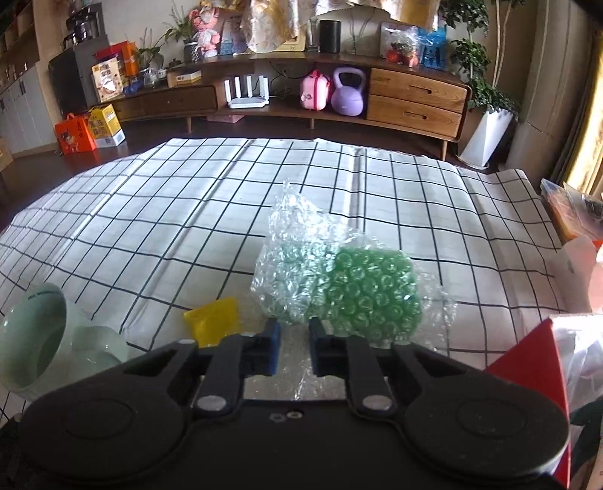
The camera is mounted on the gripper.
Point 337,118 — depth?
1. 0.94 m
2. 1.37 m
2

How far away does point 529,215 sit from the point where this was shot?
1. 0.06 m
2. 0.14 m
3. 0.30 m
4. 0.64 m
3

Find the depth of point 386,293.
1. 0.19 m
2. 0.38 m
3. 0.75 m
1

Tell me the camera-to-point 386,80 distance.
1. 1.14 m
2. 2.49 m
1

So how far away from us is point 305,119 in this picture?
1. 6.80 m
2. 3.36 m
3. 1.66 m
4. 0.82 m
3

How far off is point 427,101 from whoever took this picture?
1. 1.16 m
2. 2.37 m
1

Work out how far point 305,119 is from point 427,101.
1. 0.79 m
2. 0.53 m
1

